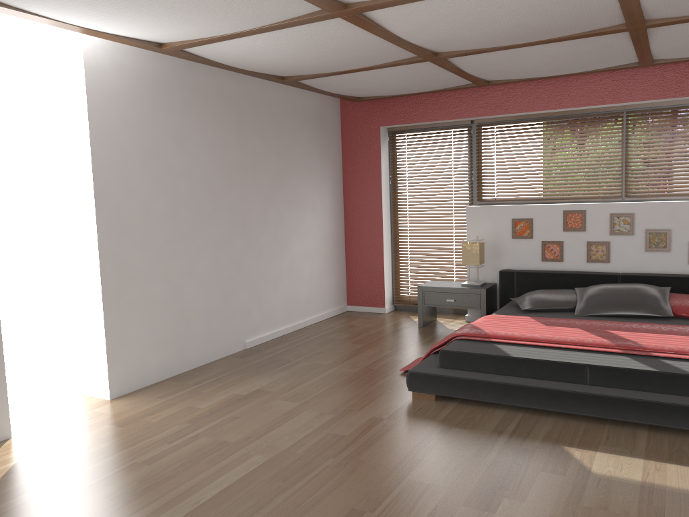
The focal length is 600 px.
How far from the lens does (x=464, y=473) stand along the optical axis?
9.43ft

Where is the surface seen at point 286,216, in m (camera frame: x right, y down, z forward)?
(-0.57, -0.42, 5.95)

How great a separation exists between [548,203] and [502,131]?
0.88 m

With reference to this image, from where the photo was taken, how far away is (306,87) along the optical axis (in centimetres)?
554

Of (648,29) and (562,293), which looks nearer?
(648,29)

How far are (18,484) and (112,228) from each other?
178 cm

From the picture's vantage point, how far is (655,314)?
463cm

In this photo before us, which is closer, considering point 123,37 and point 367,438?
point 367,438

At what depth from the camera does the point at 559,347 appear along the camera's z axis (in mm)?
3872

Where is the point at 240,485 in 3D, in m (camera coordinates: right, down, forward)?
(-0.49, 1.08, 2.84)

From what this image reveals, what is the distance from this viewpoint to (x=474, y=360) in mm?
3863

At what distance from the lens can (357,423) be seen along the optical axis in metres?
3.55

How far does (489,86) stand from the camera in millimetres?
5991

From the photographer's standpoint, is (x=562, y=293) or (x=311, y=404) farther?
(x=562, y=293)

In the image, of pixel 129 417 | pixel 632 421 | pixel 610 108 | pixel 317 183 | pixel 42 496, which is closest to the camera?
pixel 42 496

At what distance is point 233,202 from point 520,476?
133 inches

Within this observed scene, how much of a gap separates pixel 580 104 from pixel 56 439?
5.09 metres

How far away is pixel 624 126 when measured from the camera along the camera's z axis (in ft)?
18.5

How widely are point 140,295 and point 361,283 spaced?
122 inches

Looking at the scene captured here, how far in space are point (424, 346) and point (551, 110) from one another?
2.58 metres

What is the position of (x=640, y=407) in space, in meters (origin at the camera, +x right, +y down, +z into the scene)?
(1.62, 0.81, 3.26)

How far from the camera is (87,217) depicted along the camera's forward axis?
404 cm

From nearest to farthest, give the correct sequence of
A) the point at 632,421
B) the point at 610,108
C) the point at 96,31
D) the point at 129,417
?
the point at 632,421
the point at 96,31
the point at 129,417
the point at 610,108
